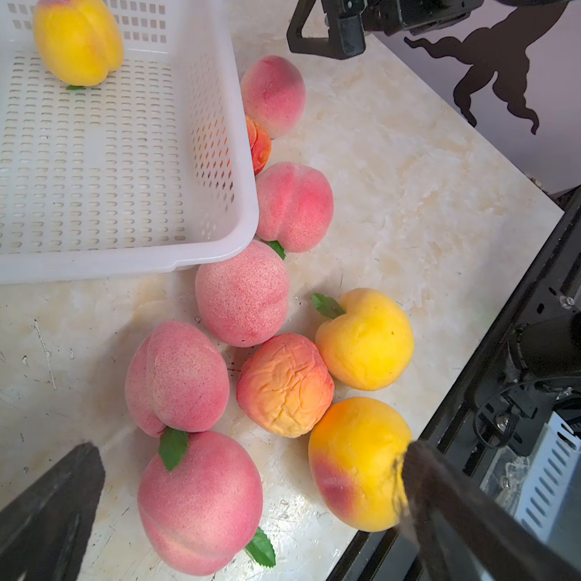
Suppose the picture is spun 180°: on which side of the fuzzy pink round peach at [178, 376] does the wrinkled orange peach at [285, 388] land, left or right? Left.
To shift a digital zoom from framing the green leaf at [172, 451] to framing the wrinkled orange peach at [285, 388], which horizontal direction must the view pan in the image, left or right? Right.
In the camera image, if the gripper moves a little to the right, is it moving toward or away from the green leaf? Away from.
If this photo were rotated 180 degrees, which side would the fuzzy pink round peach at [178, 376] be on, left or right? Right.
